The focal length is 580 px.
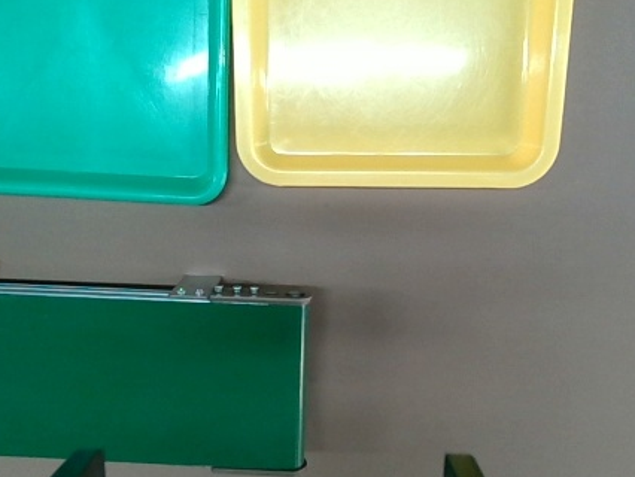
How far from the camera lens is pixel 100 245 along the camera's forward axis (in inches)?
20.69

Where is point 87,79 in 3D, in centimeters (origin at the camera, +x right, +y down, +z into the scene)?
(-19.7, -13.6, 49.7)

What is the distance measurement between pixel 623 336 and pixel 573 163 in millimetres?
169

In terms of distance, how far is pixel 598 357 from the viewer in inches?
20.85

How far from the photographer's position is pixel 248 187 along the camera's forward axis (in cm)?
51.0

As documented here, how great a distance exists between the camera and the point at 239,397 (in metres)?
0.479

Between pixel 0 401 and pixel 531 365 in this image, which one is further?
pixel 531 365

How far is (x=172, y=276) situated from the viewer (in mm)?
529

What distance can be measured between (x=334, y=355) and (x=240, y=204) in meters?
0.164

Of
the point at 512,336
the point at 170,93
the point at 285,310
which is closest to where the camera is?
the point at 285,310

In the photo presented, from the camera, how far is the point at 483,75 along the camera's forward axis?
0.486m

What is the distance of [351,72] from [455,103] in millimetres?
92

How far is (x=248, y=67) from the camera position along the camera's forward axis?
0.470 metres

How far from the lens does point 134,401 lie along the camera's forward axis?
1.578 ft

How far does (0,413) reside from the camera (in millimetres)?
486

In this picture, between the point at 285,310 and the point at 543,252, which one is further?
the point at 543,252

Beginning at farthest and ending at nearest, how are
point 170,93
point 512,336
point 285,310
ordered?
point 512,336 → point 170,93 → point 285,310

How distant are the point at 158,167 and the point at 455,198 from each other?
26.1 centimetres

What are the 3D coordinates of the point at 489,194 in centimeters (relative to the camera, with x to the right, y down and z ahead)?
(15.0, -3.8, 50.4)

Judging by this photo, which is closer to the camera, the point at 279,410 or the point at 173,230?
the point at 279,410

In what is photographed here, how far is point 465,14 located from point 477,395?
34.1 cm

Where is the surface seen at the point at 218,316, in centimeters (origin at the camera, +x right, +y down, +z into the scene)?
(-8.0, 6.3, 46.5)

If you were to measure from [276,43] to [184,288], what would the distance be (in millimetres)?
220
